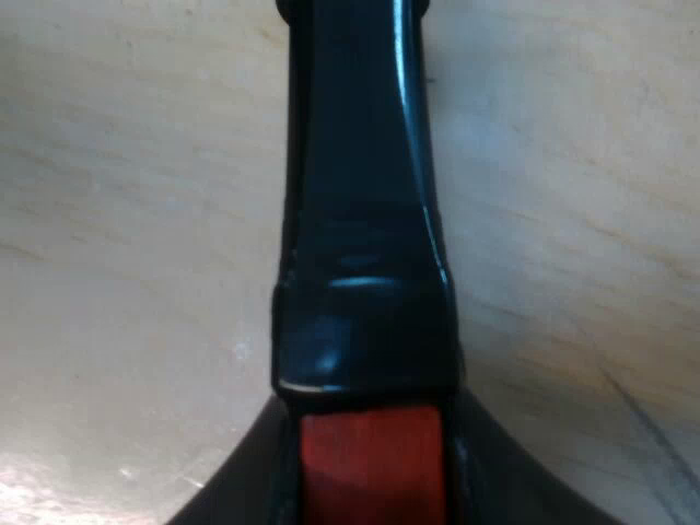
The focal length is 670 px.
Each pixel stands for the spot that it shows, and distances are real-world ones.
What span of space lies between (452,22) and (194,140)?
7.3 centimetres

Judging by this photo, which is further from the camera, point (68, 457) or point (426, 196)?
point (68, 457)

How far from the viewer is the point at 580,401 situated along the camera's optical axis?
0.149 m

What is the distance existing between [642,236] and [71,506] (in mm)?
143

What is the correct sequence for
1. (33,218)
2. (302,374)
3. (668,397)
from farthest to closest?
1. (33,218)
2. (668,397)
3. (302,374)

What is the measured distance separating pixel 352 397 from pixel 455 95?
4.10 inches

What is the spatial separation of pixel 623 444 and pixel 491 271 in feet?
0.155

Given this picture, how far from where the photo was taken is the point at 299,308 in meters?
0.091

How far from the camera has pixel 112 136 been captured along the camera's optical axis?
0.172m

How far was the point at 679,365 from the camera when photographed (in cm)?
14.9

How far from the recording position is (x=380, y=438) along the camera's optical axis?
0.289 ft

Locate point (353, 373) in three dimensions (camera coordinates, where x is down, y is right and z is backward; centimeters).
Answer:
(1.3, -0.1, -8.9)

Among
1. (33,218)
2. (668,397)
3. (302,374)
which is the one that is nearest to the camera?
(302,374)

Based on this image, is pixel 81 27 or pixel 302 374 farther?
pixel 81 27

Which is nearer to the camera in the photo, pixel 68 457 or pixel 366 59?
pixel 366 59

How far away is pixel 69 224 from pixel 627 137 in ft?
0.454

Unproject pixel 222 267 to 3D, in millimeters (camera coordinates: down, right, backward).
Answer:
(-2, -33, -161)

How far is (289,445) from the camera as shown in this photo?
0.086 metres

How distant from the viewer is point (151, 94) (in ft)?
0.572

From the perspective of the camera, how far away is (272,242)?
0.162m

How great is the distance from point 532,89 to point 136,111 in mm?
101

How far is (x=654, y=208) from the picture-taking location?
0.158 metres

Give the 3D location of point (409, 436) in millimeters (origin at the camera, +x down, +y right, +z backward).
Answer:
(21, 7, -88)
